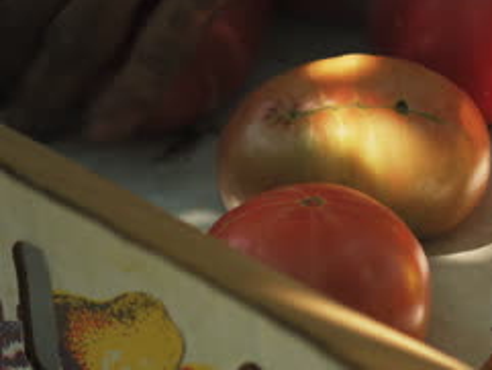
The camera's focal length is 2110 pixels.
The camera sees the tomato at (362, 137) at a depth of 739 mm.
